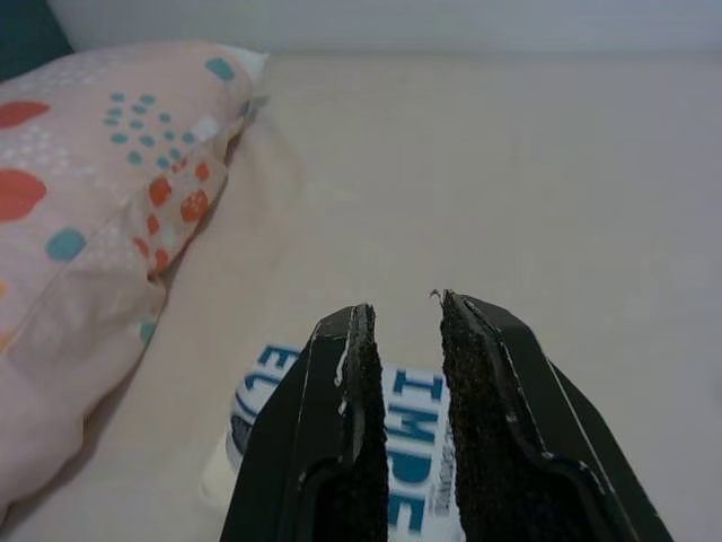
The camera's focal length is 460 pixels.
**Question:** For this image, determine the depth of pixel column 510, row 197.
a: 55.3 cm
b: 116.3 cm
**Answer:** a

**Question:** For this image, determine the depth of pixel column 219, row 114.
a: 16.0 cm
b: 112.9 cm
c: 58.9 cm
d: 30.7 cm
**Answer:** c

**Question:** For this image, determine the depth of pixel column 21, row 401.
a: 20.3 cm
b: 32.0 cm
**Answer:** b

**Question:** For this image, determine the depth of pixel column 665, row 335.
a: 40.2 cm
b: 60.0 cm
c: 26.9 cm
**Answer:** a

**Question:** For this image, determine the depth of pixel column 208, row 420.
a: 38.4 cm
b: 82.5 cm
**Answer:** a

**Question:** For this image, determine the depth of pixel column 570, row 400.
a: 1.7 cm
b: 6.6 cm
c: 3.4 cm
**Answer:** b

